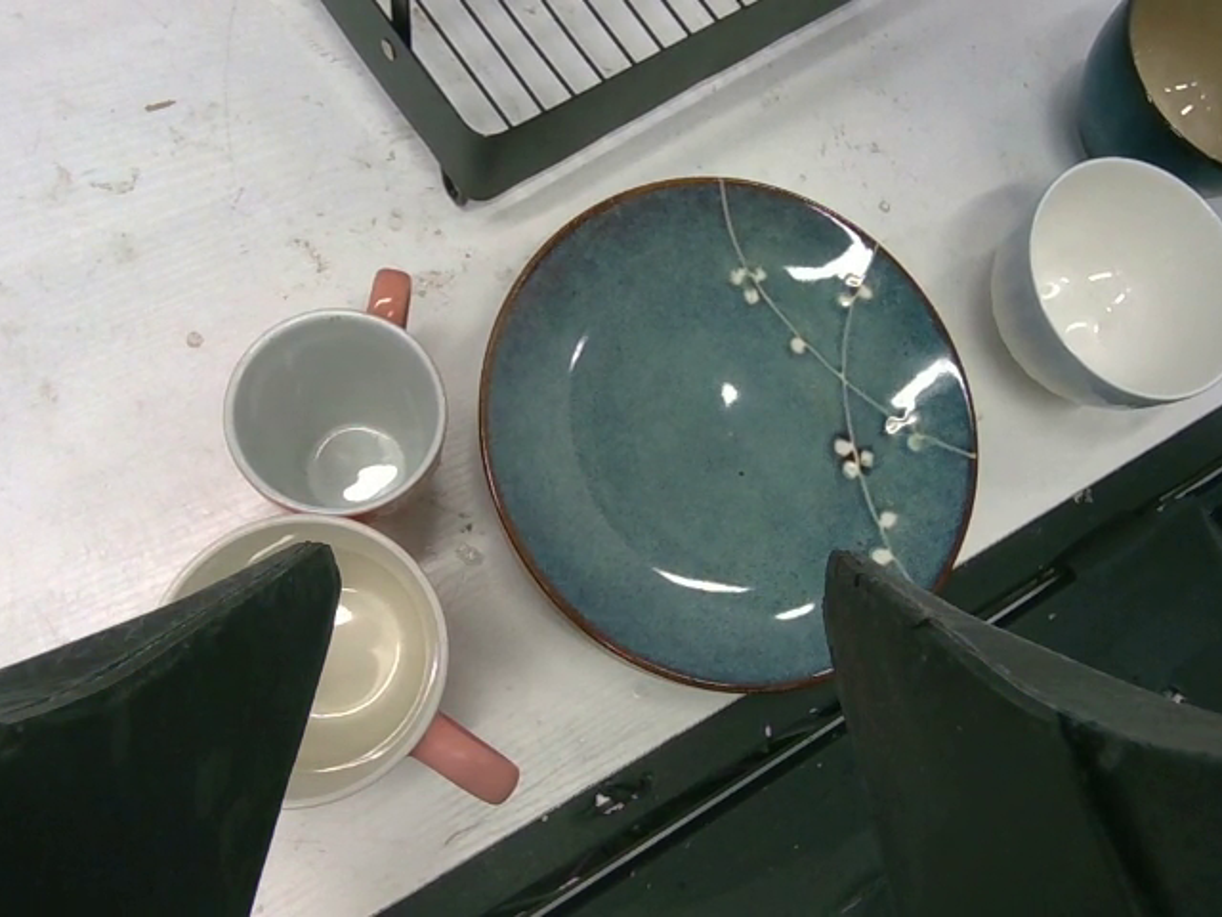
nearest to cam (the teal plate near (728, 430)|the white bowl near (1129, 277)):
The teal plate
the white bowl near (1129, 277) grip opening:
11 cm
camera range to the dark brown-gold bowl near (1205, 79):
45 cm
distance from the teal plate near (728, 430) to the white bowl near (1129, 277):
23 cm
